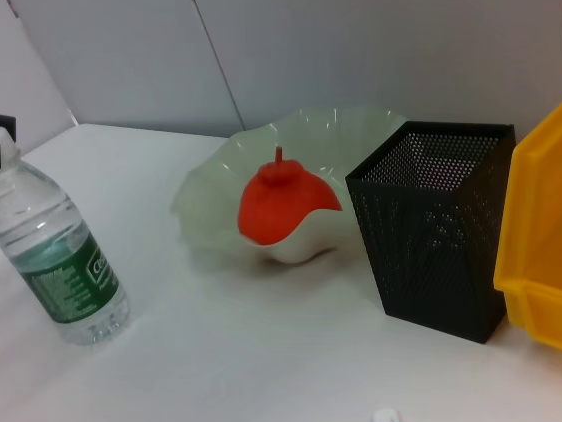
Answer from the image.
From the lens, pixel x=212, y=317 is about 466 mm away.
A straight line from pixel x=207, y=204 to the bottle at x=53, y=253 would be 148 mm long.
The range offset of pixel x=207, y=204 beyond the bottle at x=53, y=253 is 103 mm.
Seen from the camera, pixel x=104, y=352 lies at a depth of 474 mm.
Pixel x=104, y=360 is at a depth of 466 mm.
Pixel x=202, y=266 is at a depth of 531 mm.
